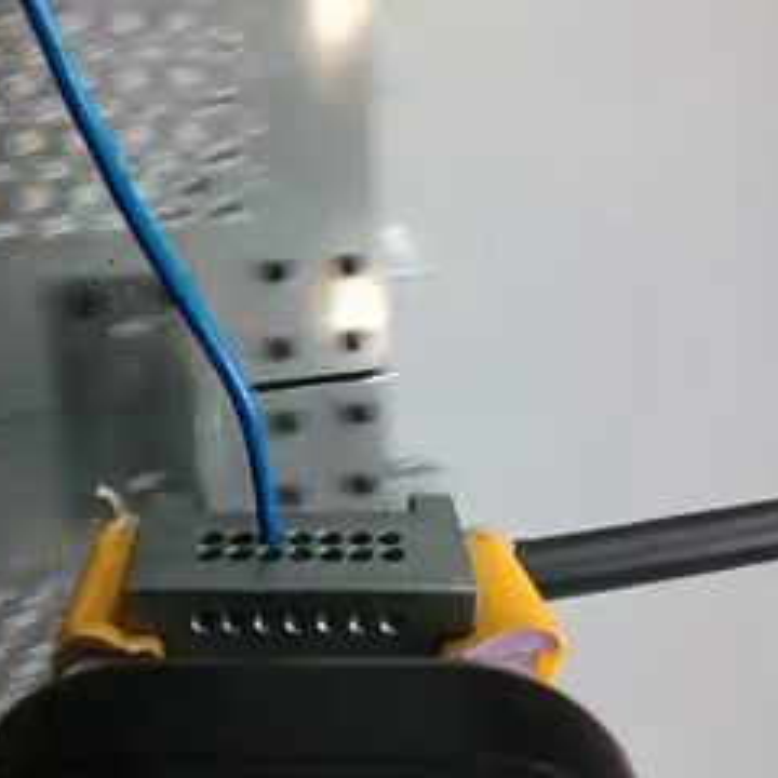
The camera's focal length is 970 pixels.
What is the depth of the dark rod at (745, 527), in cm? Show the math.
True size ~ 2.6 cm
Opposite edges: (742, 506), (750, 561)
Size in the image = sqrt((750 - 742)**2 + (561 - 506)**2) = 56 px
Distance = focal length * true size / size in the image = 970 * 2.6 / 56 = 45.0 cm
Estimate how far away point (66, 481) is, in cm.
37.7
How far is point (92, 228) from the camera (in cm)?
36.7
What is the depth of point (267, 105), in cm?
37.5
